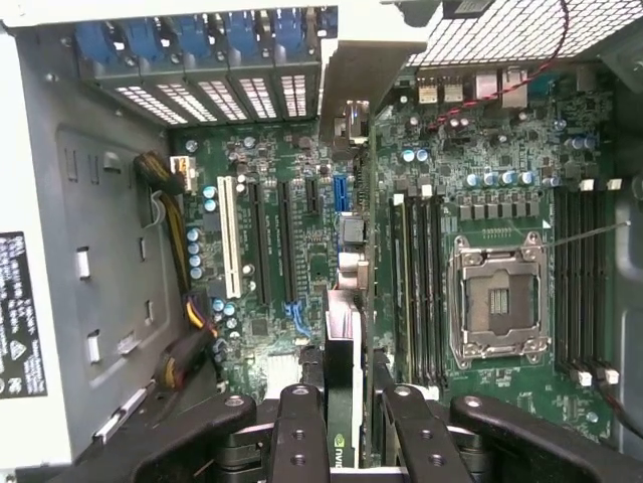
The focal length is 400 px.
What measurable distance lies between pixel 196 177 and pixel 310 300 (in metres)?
0.121

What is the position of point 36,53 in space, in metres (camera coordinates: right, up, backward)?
(-0.108, 0.073, -0.149)

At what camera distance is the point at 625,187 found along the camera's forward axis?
0.933ft

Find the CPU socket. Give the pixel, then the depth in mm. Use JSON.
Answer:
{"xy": [500, 298], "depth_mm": 296}

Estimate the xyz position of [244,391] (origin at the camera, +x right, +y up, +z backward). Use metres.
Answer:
(-0.058, -0.110, -0.300)

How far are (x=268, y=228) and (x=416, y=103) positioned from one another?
13.8 cm

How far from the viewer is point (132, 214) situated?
22.3 cm

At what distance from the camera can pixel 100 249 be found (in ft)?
0.612

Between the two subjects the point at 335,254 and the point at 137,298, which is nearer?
the point at 137,298

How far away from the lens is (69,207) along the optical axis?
0.164m

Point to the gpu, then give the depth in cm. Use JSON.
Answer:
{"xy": [343, 391], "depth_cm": 12.2}

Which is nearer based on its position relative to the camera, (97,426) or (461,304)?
(97,426)

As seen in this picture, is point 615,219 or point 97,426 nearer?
point 97,426

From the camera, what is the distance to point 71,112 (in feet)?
0.553

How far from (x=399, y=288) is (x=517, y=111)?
15.3 centimetres

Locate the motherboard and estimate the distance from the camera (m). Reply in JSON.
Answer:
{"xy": [481, 131], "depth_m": 0.287}

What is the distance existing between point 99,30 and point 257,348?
0.219 metres

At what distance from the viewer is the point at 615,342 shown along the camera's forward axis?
30.0cm

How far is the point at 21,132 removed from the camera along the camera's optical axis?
0.142m

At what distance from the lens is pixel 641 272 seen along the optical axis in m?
0.280
